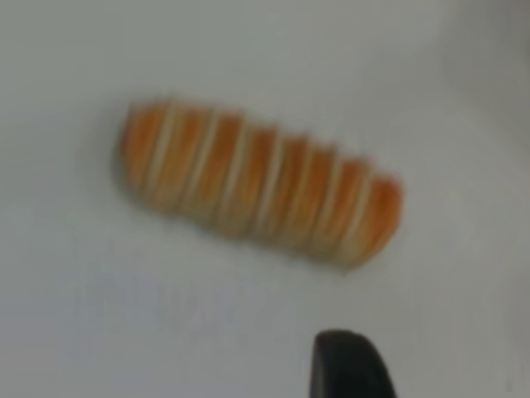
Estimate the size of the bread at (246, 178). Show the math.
Physical span ≈ 13.3 cm
Edge pixels: (122, 136), (395, 229)
Span in the image = √((395 - 122)² + (229 - 136)²) = 288 px
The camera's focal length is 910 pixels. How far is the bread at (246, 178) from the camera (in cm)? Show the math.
Depth = focal length · physical span / span in the image = 910 · 13.3 / 288 = 42.0 cm
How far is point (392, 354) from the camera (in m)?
0.421
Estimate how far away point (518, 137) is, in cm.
49.4
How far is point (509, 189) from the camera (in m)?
0.477
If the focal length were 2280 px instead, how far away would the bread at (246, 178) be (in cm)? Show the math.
Depth = focal length · physical span / span in the image = 2280 · 13.3 / 288 = 105.3 cm
